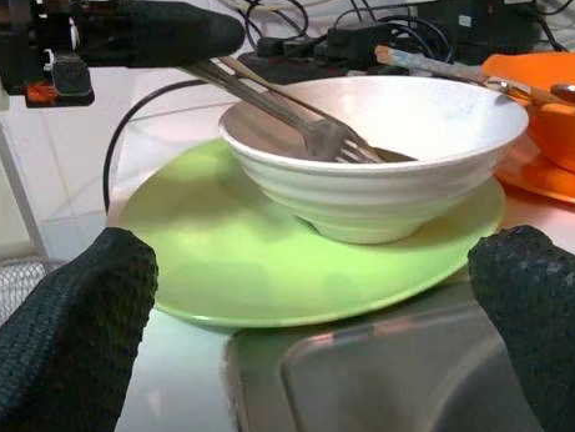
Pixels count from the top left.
the spot at pixel (116, 371) depth	7.8 centimetres.
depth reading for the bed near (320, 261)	Not in this picture.
fork visible	1.
the spot at pixel (505, 190) z distance from camera	31.8 centimetres.
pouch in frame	0.
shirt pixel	Not visible.
